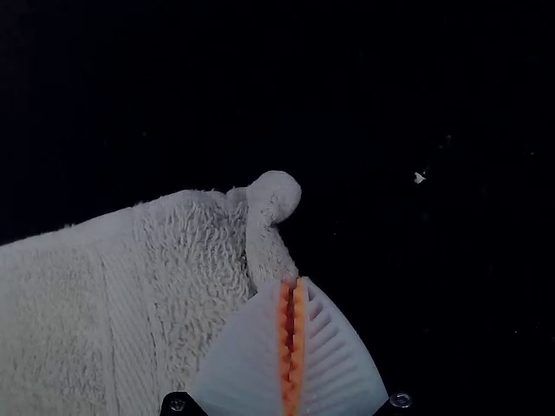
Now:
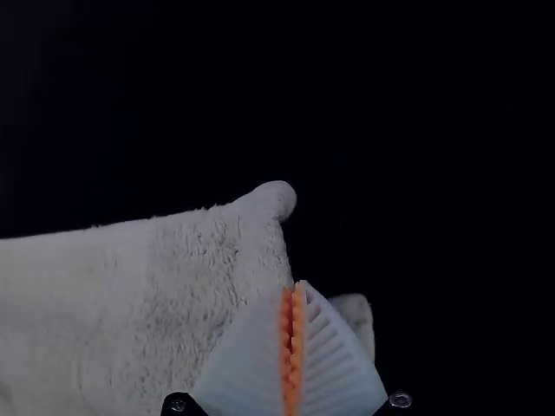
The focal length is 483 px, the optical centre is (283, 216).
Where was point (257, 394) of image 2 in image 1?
moved
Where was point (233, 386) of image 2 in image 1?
moved
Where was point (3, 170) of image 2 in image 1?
out of view
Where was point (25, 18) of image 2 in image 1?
out of view
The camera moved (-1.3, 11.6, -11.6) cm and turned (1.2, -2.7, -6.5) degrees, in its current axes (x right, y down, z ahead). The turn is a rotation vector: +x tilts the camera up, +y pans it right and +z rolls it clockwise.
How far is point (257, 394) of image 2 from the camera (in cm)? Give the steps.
Same point in image 1: it moved, so can't triangulate
Depth by eye ~ 10.2 cm
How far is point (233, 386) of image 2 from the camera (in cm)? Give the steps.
Same point in image 1: it moved, so can't triangulate
Depth by eye ~ 10.3 cm
